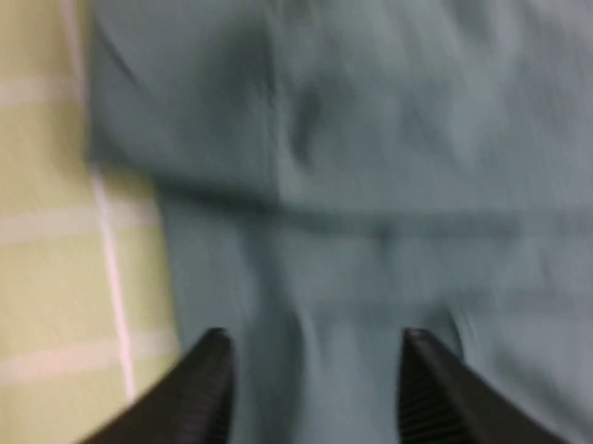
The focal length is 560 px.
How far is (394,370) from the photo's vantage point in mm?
187

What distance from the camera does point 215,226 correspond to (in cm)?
18.7

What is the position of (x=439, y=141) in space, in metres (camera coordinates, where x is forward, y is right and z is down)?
(0.199, 0.051, -0.029)

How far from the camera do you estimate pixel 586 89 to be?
0.210 meters

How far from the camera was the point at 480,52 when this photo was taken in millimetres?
205

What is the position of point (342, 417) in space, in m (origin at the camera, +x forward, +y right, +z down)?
(0.182, 0.015, 0.064)

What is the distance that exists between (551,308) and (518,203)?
1.55 inches

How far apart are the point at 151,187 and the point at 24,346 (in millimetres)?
63

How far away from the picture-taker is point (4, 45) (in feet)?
0.614

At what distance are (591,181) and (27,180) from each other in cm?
19.7

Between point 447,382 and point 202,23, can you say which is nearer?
point 447,382

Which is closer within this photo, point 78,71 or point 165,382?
point 165,382

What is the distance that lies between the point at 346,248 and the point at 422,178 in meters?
0.037

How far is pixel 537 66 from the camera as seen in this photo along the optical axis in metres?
0.208

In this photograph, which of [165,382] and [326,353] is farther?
[326,353]

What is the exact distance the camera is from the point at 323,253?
0.618ft

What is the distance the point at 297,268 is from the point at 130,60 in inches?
3.48

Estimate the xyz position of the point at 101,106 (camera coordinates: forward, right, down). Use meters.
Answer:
(0.184, -0.063, -0.038)

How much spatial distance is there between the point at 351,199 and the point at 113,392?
10.0 cm

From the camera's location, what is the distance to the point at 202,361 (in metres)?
0.097

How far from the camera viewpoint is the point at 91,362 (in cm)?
17.9
